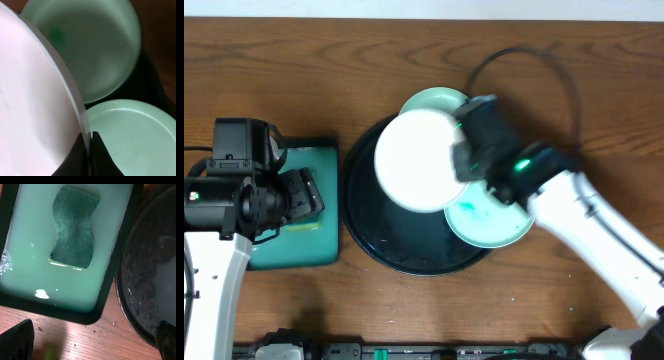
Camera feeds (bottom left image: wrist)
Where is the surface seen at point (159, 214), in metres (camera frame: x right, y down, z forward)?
(0.126, -0.102, 0.273)

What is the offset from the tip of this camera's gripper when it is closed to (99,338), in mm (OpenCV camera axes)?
(19, 97, 215)

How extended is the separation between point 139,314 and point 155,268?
0.306 ft

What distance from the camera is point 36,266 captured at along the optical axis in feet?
0.89

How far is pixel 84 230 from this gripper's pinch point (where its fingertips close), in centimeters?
18.1

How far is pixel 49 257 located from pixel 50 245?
2.9 centimetres

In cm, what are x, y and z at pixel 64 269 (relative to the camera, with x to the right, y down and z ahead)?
(-4.0, -0.4, 27.6)

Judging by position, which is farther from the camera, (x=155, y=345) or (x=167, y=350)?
(x=155, y=345)

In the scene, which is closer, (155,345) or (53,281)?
(53,281)

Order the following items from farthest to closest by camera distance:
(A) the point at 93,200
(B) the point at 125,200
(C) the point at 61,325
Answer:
(C) the point at 61,325
(B) the point at 125,200
(A) the point at 93,200

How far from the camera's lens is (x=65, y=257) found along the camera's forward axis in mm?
249

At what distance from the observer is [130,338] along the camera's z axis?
0.32m

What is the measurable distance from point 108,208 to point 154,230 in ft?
0.30

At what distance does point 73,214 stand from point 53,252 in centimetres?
6.4

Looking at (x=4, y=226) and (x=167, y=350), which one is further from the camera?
(x=4, y=226)

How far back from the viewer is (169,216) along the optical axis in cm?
27.6

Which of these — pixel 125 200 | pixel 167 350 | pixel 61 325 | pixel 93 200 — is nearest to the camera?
pixel 167 350

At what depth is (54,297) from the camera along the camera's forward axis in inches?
11.13

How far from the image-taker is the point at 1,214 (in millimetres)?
253

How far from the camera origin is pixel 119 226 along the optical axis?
10.65 inches

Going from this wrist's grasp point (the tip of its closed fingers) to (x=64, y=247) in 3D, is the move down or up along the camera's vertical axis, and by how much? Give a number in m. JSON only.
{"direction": "up", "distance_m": 0.071}

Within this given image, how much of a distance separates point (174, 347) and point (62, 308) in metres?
0.23

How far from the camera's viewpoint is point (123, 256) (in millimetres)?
281

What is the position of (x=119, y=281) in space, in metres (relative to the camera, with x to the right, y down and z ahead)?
(0.056, 0.018, 0.284)

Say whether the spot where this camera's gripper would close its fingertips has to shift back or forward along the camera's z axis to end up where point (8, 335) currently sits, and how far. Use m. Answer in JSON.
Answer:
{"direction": "back", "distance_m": 0.023}

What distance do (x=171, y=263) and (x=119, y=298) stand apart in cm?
11.8

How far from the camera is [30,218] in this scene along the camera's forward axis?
25.9 cm
